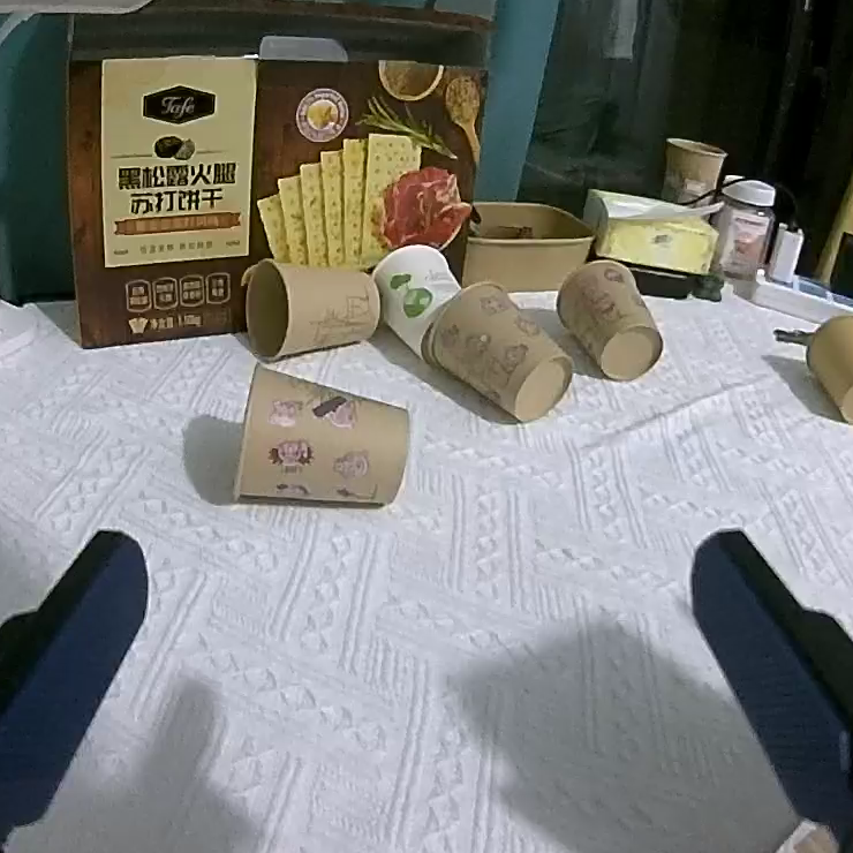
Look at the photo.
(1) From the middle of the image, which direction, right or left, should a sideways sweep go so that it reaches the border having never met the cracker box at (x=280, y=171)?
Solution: Right.
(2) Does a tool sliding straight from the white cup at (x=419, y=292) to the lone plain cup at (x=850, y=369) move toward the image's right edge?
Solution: Yes.
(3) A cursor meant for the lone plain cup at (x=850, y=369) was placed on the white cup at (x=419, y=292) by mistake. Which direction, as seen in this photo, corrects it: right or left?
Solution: Right.
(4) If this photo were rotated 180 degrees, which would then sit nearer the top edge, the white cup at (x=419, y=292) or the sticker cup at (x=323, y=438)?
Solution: The sticker cup.
